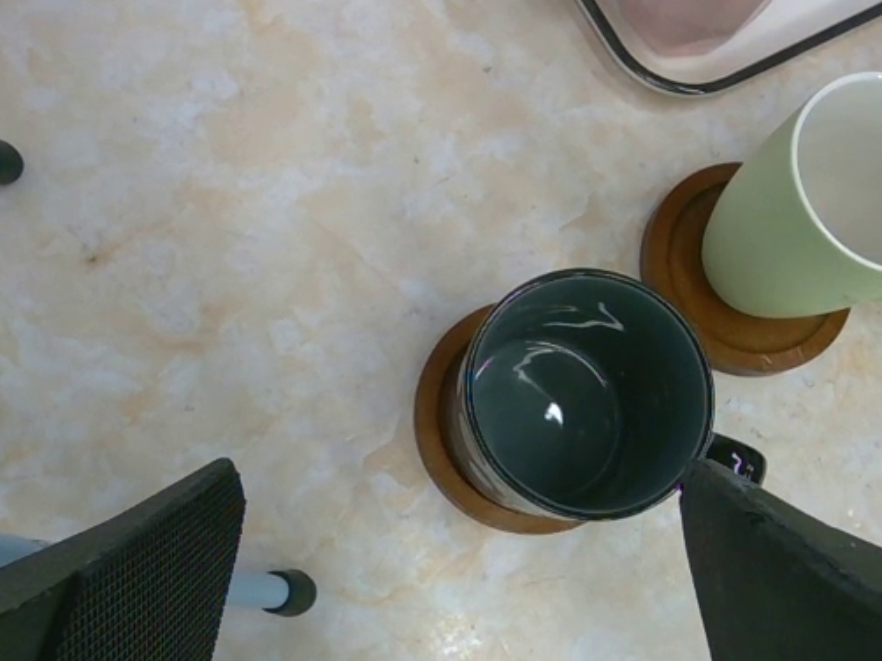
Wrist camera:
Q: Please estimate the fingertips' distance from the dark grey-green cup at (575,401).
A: 21.3 centimetres
